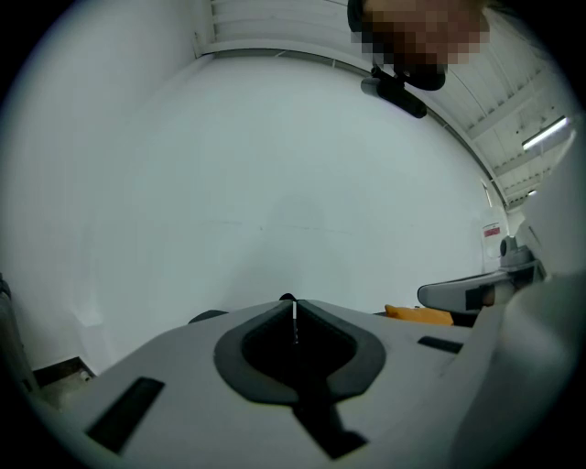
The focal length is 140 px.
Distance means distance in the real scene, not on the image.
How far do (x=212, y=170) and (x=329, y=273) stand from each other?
1.783 ft

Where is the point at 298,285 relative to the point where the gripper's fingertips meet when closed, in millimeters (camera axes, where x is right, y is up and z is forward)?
(7, -100, 294)

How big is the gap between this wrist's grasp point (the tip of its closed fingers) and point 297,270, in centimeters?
30.8

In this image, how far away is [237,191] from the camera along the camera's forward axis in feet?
1.437

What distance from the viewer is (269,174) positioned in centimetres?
46.9

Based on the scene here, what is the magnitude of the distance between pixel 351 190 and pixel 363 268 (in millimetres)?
300

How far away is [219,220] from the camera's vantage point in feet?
1.341

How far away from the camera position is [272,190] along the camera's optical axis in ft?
1.501

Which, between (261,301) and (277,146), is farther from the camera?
(277,146)

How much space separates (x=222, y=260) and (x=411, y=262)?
720 millimetres

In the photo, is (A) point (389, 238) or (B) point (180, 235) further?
(A) point (389, 238)

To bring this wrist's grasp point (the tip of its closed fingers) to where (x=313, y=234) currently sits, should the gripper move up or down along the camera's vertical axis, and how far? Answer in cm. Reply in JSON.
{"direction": "up", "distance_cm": 5.5}

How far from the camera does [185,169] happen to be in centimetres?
42.3

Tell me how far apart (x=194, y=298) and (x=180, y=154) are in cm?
56.0

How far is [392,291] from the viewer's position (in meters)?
0.439

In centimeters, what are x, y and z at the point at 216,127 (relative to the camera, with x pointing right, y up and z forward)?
(-34.5, 48.3, 48.5)

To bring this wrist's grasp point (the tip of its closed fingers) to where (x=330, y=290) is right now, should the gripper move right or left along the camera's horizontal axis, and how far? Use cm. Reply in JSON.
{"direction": "right", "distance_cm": 10.9}

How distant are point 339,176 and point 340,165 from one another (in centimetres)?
6.0

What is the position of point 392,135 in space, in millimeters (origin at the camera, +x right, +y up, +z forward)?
(629, 633, 654)

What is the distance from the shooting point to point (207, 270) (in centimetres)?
37.2

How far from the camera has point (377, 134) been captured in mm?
626

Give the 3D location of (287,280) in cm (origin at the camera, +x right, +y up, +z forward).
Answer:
(-1.6, -13.9, 40.3)

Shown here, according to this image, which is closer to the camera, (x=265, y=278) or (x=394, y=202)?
(x=265, y=278)

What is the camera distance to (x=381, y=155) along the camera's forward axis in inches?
23.02

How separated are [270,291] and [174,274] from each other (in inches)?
12.29
